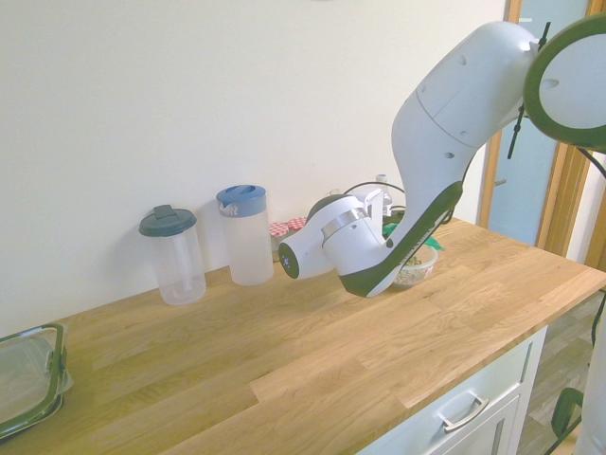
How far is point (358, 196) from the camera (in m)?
0.751
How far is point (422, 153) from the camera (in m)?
0.456
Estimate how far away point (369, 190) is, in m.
0.766
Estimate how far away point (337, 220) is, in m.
0.608
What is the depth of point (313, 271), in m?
0.664
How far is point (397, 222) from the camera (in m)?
0.863
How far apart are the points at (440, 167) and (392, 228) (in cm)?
40.7
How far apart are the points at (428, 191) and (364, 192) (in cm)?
28.3
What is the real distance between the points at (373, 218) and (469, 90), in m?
0.405
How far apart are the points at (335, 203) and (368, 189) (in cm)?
18.1
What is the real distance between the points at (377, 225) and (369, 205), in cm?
5.5
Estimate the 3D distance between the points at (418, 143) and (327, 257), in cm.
28.4
